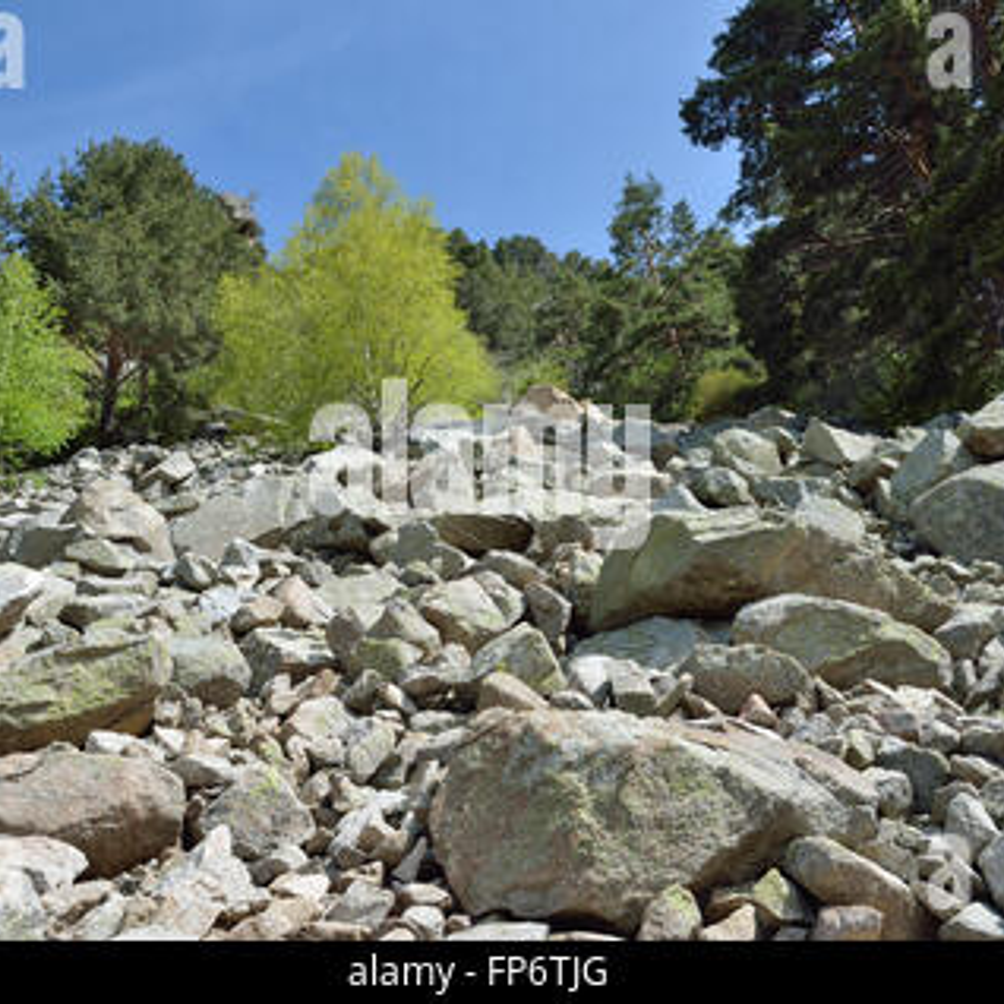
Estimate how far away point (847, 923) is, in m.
1.931
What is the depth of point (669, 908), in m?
2.023
